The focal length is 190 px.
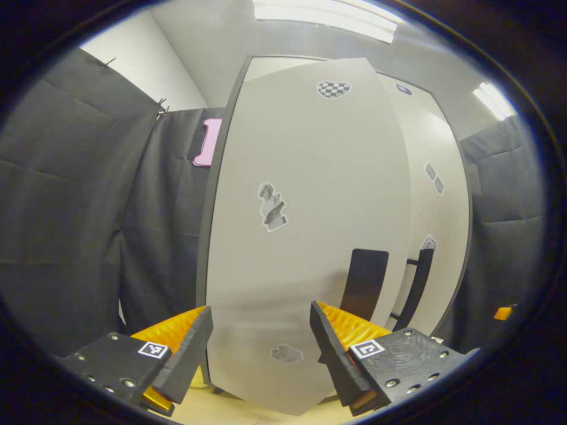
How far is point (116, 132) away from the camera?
0.59 m

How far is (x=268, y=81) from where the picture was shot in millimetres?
278

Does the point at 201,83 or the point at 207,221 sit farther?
the point at 201,83

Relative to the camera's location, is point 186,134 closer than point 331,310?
No

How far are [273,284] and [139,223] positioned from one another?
882 millimetres

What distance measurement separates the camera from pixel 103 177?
0.57 metres

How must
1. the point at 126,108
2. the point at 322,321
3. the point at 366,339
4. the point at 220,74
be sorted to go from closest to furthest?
the point at 366,339 < the point at 322,321 < the point at 126,108 < the point at 220,74

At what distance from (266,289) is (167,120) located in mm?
1223

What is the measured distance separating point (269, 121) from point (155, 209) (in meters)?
0.82

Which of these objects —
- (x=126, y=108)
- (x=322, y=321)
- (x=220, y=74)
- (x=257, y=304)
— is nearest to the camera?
(x=322, y=321)

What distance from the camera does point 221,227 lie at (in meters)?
0.27

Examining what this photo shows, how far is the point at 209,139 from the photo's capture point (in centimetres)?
87.1

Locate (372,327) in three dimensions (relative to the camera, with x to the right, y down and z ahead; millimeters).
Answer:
(62, 85, 92)

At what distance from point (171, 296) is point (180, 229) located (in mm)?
398

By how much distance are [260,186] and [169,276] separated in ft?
2.69

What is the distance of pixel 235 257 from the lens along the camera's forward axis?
0.25 m

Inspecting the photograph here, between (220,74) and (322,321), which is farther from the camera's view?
(220,74)

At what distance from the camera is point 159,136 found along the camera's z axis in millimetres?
847

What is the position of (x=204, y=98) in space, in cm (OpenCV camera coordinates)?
(-109.4, -192.9, 211.3)

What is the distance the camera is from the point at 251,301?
22.6 cm

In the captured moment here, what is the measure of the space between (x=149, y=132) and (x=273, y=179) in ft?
3.61

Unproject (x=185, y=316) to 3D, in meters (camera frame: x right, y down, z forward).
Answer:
(-0.070, 0.088, 0.105)

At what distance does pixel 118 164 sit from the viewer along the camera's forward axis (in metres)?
0.65
